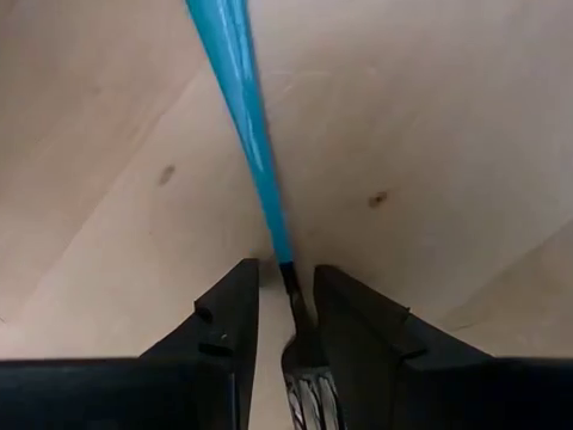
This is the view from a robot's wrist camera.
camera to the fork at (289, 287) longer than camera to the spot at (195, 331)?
Yes
